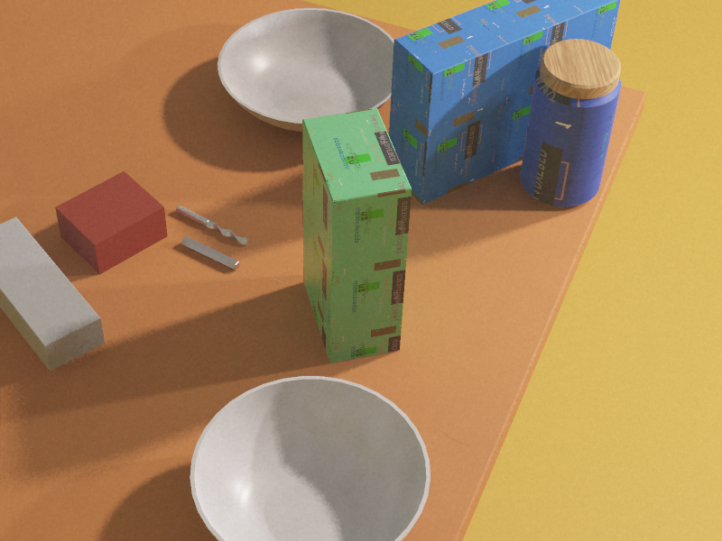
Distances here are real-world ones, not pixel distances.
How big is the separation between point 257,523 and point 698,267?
1368 mm

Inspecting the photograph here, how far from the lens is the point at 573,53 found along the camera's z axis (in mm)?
1159

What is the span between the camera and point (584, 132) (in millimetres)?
1160

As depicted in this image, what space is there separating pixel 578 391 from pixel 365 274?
1038 millimetres

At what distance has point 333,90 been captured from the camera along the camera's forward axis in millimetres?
1334

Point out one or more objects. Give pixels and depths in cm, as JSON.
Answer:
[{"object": "block", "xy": [111, 222], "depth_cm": 115.2}]

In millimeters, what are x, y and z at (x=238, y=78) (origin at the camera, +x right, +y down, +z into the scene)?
(-120, -188, 1315)

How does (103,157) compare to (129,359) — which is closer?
(129,359)

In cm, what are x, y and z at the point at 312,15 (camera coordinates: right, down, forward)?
(-4.9, -25.8, 136.0)

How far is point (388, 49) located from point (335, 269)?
15.12 inches

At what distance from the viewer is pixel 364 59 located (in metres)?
1.348

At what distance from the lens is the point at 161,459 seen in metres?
1.028

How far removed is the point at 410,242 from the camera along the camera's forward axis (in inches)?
47.08

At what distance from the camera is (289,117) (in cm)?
130.4

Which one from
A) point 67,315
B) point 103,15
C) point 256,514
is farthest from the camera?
point 103,15

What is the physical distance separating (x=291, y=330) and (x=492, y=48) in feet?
0.970

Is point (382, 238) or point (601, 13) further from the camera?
point (601, 13)

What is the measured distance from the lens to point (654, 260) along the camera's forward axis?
7.202 ft
